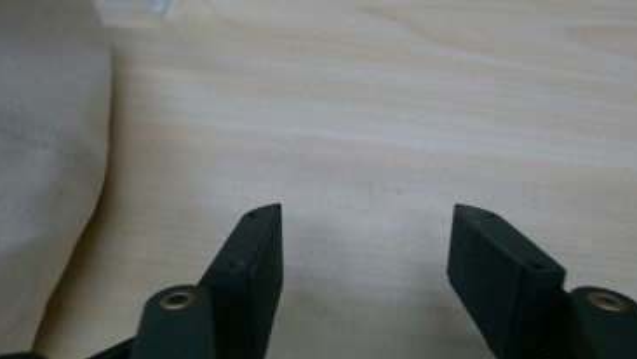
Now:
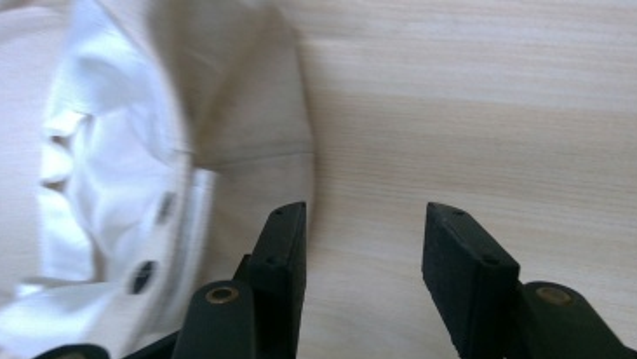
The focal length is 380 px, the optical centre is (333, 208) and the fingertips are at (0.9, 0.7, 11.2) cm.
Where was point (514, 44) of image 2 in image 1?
[385, 86]
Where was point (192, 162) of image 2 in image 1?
out of view
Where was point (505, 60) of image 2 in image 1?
[377, 100]
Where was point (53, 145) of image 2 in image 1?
out of view
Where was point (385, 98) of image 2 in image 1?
[227, 134]
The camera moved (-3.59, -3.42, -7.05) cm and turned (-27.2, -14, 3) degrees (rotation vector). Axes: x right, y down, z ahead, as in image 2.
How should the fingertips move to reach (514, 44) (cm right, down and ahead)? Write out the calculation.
Same point in image 1: (385, 86)
Lens distortion: small
Without the rotation = (385, 86) rotated by (27.2, 14, -3) degrees = (510, -205)
Disparity in y = -205 − 44 = -249 px
Pixels from centre = -205 − 208 = -413 px
Depth = (focal length × move down − pixels from centre × move ahead) / disparity = (380 × (-3.42) − (-413) × (-7.05)) / (-249) = (-1299.6 − 2911.65) / (-249) = -4211.25 / (-249) = 16.9 cm
Right of the camera = (x − centre x) × depth / focal length = (514 − 333) × 16.9 / 380 = 8.0 cm
Down from the camera = (y − centre y) × depth / focal length = (44 − 208) × 16.9 / 380 = -7.3 cm
From the fingertips = (right, down, depth) − fingertips = (8.0, -7.3, 16.9) − (0.9, 0.7, 11.2) = (7.1, -8.0, 5.7) cm
Between the fingers? no
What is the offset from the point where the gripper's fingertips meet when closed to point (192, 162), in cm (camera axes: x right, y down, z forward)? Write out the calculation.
Same point in image 1: out of view, so can't triangulate
Estimated depth ≈ 12.9 cm
Right of the camera = (x − centre x) × depth / focal length = (192 − 333) × 12.9 / 380 = -4.8 cm
Down from the camera = (y − centre y) × depth / focal length = (162 − 208) × 12.9 / 380 = -1.6 cm
From the fingertips = (right, down, depth) − fingertips = (-4.8, -1.6, 12.9) − (0.9, 0.7, 11.2) = (-5.7, -2.3, 1.7) cm
Between the fingers? no
